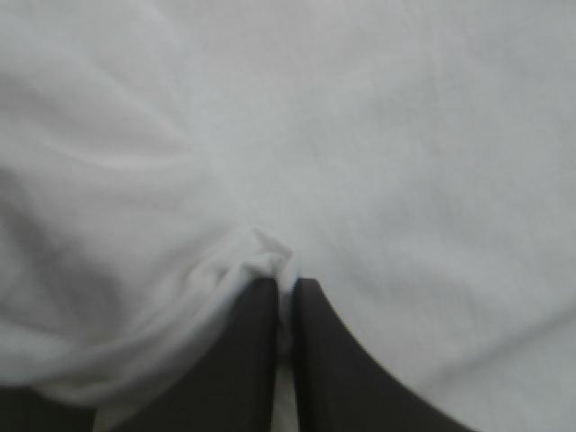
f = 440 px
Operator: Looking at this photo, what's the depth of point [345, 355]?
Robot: 8.0cm
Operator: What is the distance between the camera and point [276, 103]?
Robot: 12.5cm
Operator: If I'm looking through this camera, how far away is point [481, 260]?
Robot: 14.2cm
